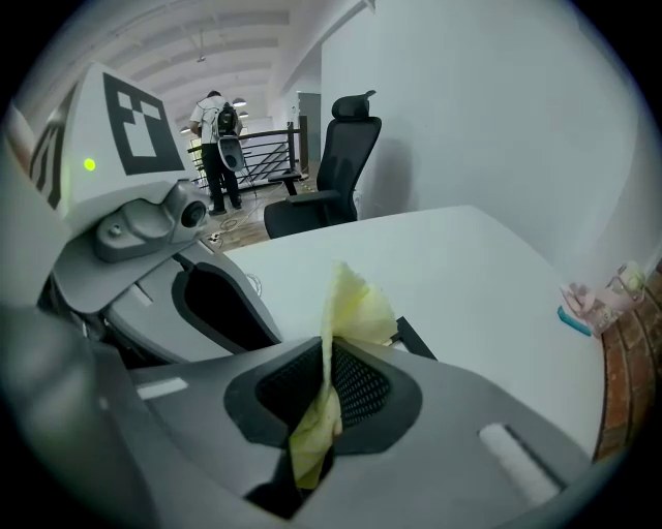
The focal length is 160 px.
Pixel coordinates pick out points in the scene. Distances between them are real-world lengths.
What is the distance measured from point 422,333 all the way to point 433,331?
1.4cm

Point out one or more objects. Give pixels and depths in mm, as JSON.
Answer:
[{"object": "cloth", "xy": [352, 309], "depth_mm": 110}]

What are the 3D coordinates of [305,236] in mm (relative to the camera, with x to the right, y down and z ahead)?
(-39, -40, 246)

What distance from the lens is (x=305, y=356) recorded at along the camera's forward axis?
0.085 metres

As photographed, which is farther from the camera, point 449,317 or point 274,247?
point 274,247

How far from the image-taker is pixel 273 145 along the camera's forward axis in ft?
8.889

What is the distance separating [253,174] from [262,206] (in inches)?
53.16

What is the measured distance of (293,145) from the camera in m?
2.748

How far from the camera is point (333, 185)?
90.6 cm

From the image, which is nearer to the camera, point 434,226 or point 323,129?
point 434,226

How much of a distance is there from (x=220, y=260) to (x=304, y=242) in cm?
13.7

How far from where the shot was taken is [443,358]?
0.111m

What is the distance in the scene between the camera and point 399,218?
298 mm

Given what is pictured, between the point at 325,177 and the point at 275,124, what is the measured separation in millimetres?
3569

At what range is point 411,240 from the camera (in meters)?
0.244

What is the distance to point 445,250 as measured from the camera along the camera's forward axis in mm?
226

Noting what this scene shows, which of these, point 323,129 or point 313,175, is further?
point 313,175

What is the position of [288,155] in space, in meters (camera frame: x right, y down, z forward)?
(-0.919, -2.307, 2.973)
